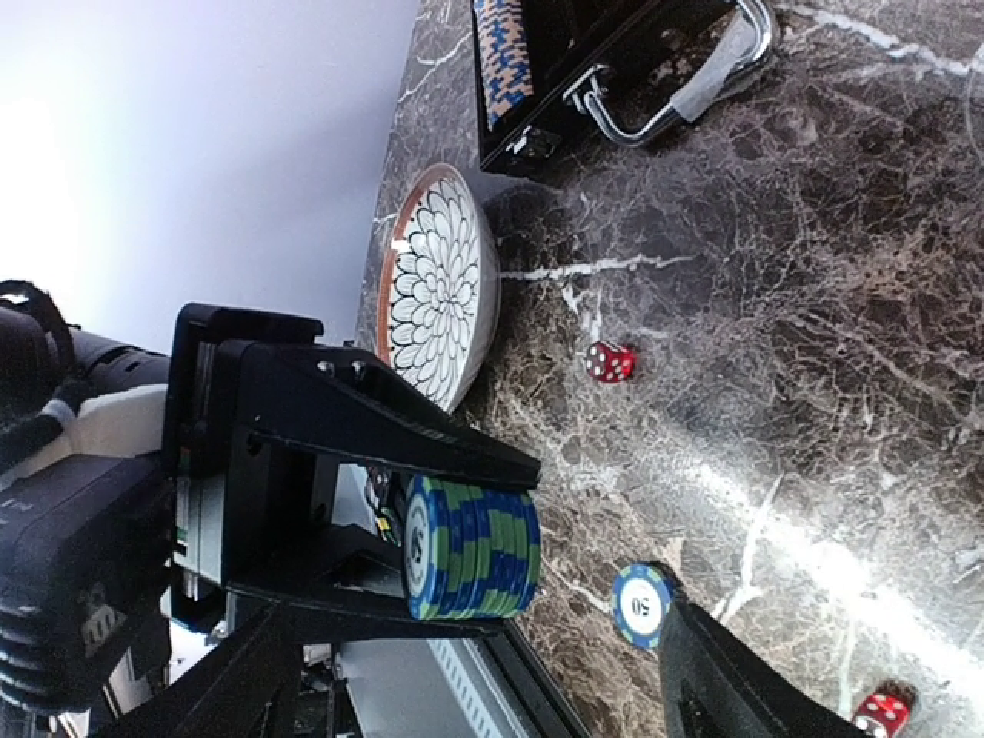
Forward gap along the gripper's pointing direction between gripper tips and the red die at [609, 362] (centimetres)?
15.0

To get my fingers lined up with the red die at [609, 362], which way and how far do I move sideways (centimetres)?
right: 5.8

